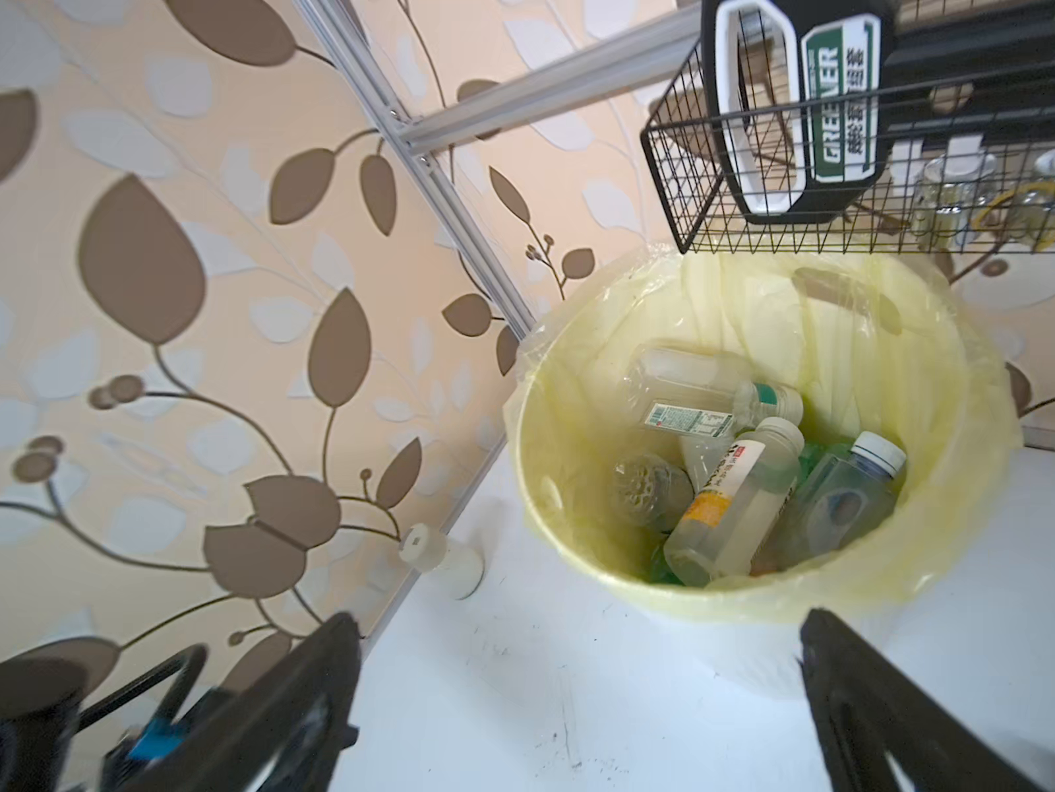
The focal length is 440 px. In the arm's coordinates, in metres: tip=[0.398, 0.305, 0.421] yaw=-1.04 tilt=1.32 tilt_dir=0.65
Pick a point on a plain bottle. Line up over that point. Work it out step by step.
Plain bottle: pixel (726, 523)
Spot straight below the gripper: below the picture
Gap right in the picture ≈ 0.023 m
Gap up in the picture ≈ 0.134 m
Picture right, in the arm's axes = (cos(yaw), sin(yaw)) = (cos(-1.04), sin(-1.04)) = (0.506, -0.862)
Picture up, in the arm's axes = (-sin(yaw), cos(yaw)) = (0.862, 0.506)
Move = gap right × picture right + gap up × picture up = 0.023 × (0.506, -0.862) + 0.134 × (0.862, 0.506) = (0.127, 0.048) m
Target = tip + move = (0.398, 0.305) + (0.127, 0.048) = (0.525, 0.353) m
Length of the move = √(0.127² + 0.048²) = 0.136 m
Lined up before the move (within 0.02 m)? 0.136 ≥ 0.02, so no
